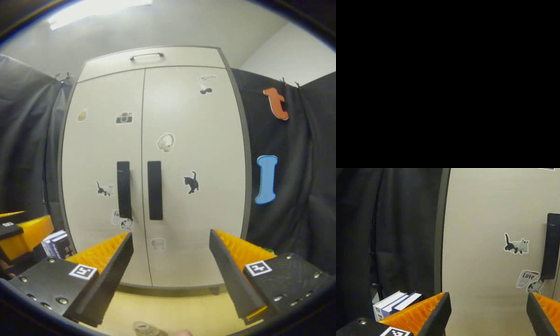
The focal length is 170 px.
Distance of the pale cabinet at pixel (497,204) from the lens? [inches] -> Around 11.5in
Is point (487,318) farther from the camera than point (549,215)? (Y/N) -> Y
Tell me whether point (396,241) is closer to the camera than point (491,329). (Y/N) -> N
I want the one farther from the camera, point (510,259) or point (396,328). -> Point (510,259)
